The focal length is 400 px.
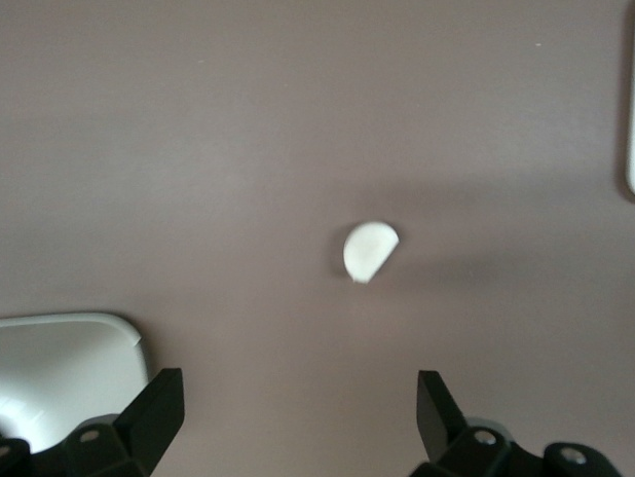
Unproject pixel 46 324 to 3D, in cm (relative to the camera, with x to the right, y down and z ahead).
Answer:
(-28.7, 9.1, 42.3)

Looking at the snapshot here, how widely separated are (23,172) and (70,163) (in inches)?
2.07

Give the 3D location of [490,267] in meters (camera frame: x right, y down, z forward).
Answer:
(0.191, 0.032, 0.434)

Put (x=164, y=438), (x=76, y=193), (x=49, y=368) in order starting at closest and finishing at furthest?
(x=164, y=438), (x=49, y=368), (x=76, y=193)

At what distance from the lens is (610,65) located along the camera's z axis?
0.402 metres

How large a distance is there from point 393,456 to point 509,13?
1.651ft

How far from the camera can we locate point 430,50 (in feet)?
1.327

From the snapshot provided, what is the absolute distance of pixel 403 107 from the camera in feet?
1.354

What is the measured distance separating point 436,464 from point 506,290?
0.393 m

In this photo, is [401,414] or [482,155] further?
[401,414]

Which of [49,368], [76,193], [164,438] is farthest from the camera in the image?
[76,193]

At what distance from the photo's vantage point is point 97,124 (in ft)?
1.385

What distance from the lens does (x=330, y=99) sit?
0.413 metres

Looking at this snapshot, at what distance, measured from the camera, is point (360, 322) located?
1.463 feet

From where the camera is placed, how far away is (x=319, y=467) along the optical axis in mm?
471

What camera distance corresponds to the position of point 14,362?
415mm

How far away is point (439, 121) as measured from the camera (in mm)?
414

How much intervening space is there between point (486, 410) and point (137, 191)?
18.35 inches

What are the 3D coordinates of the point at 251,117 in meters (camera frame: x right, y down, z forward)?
(-0.069, -0.126, 0.417)

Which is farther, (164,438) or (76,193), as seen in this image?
(76,193)

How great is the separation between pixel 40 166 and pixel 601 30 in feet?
1.970

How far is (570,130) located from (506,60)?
0.330 ft
